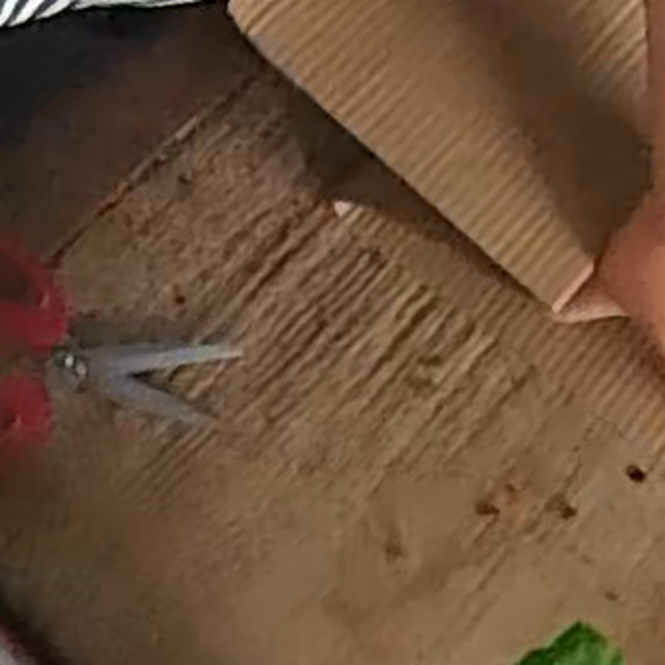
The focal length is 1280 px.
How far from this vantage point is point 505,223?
0.60m

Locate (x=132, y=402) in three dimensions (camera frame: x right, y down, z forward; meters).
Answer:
(-0.099, 0.034, 0.635)

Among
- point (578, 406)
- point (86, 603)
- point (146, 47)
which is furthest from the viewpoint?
point (146, 47)

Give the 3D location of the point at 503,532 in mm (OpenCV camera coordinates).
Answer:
(82, 95, 624)

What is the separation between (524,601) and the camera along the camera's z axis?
611 mm

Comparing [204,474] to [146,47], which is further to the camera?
[146,47]

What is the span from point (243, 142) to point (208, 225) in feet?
0.18

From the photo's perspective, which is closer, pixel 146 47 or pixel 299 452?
pixel 299 452

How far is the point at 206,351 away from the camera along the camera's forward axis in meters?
0.65

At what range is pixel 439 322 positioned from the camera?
0.66 m

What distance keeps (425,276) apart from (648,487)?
0.501 ft

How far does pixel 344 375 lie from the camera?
0.65 meters

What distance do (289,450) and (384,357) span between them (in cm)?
6.9

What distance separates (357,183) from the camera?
685 mm

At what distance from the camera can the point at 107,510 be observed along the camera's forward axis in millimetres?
612

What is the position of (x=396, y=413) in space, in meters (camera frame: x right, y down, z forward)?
(0.032, 0.040, 0.645)

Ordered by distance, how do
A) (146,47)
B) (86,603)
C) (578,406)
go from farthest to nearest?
(146,47), (578,406), (86,603)

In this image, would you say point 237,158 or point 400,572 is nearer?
point 400,572

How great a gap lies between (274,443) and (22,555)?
13.0 centimetres

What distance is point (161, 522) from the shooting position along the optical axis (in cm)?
61.4

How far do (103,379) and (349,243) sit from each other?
14.6cm

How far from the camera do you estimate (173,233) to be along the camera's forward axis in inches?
26.45

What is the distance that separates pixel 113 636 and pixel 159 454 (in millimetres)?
89
